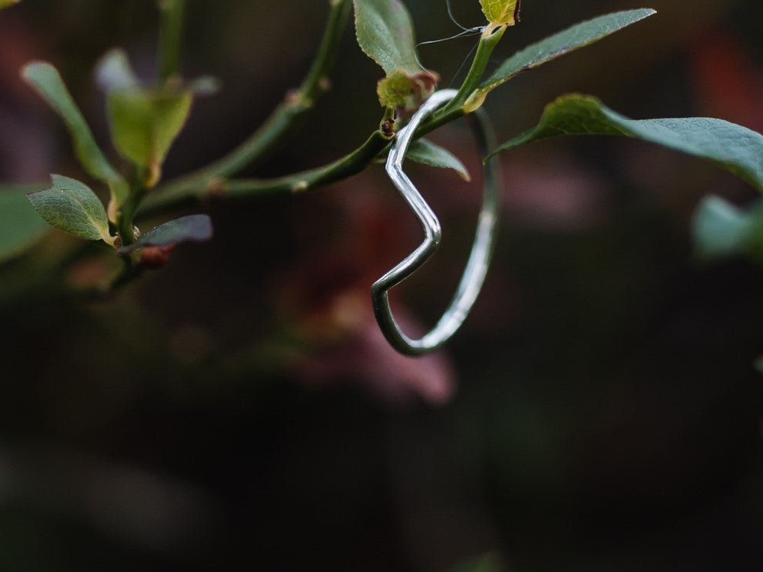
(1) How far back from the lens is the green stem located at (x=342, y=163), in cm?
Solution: 12.9 cm.
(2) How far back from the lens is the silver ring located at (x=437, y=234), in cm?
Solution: 12.1 cm.
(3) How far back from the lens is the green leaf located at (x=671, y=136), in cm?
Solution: 11.9 cm.
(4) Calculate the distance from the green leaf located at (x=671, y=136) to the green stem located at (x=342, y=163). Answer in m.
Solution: 0.026 m.
